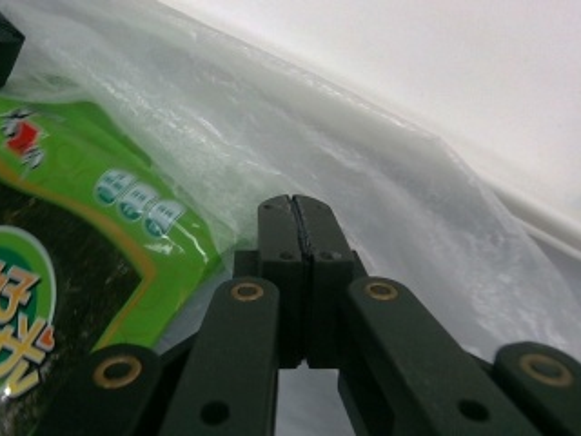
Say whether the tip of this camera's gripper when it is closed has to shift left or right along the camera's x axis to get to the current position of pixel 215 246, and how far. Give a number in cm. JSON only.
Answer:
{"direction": "left", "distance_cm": 2.1}

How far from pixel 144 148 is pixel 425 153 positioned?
75 millimetres

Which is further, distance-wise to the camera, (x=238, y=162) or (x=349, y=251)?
(x=238, y=162)

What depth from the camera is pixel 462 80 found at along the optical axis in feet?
0.420

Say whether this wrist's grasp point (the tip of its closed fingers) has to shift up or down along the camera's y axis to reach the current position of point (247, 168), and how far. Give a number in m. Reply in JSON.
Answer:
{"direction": "up", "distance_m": 0.020}

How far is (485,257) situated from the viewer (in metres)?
0.098

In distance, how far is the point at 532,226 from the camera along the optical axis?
0.104 meters

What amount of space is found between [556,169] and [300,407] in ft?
0.314

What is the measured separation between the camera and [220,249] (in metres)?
0.091

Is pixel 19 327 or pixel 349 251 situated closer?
pixel 349 251

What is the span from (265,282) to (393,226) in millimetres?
43

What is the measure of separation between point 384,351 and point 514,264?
55mm

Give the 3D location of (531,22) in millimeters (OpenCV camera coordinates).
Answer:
(77, -63, 131)

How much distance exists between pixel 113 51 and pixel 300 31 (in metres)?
0.068

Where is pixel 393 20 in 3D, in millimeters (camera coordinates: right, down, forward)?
(35, -68, 139)

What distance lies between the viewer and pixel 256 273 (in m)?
0.081

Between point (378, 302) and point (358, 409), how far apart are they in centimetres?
2.0

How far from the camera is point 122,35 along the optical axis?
0.143 m

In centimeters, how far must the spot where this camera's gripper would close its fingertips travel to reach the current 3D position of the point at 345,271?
3.6

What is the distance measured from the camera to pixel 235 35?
0.144 metres

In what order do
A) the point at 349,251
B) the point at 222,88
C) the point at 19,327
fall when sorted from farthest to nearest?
1. the point at 222,88
2. the point at 19,327
3. the point at 349,251

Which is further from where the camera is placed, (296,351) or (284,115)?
(284,115)

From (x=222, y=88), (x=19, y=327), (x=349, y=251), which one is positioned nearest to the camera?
(x=349, y=251)

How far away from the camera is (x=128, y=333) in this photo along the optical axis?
9.9 cm

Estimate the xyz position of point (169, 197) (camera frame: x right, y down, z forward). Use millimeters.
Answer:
(-34, -6, 110)

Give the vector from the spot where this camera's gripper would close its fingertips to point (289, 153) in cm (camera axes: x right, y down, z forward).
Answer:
(-0.3, -2.5, 0.2)

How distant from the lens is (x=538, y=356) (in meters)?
0.060
